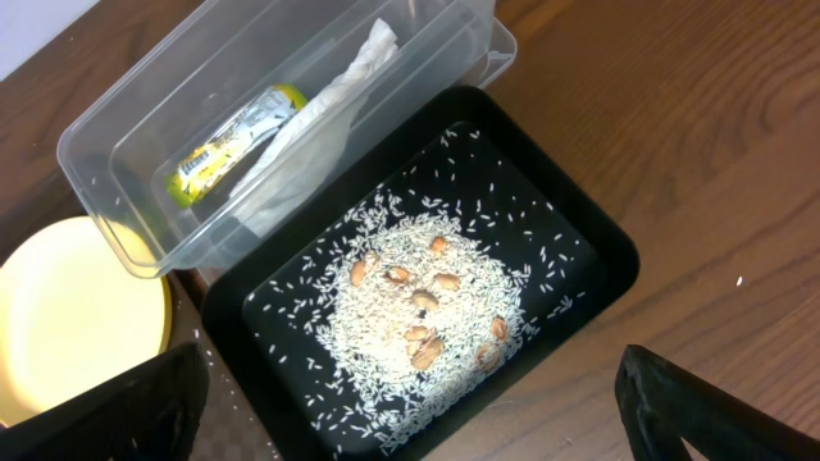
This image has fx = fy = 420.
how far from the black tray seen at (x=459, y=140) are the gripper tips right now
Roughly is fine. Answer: roughly 0.27 m
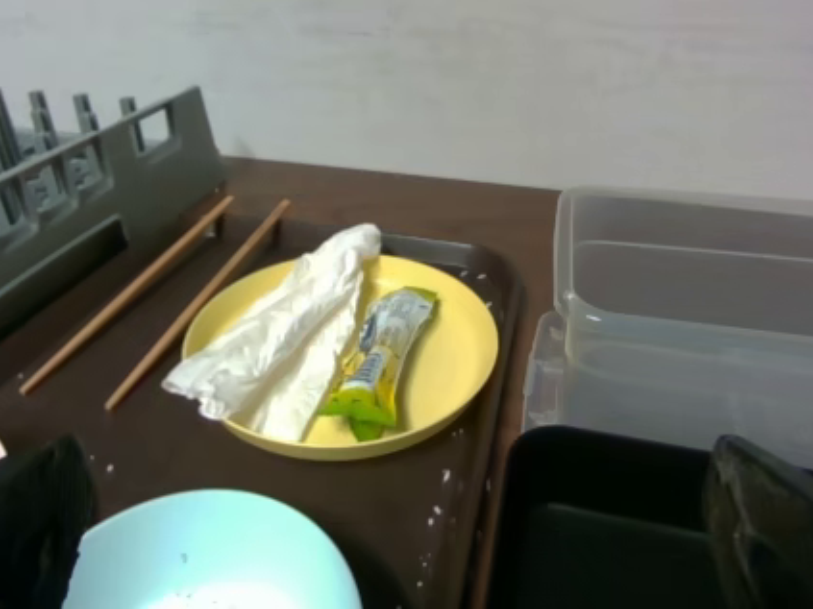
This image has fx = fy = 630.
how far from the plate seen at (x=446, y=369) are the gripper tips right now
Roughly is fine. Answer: roughly 0.27 m
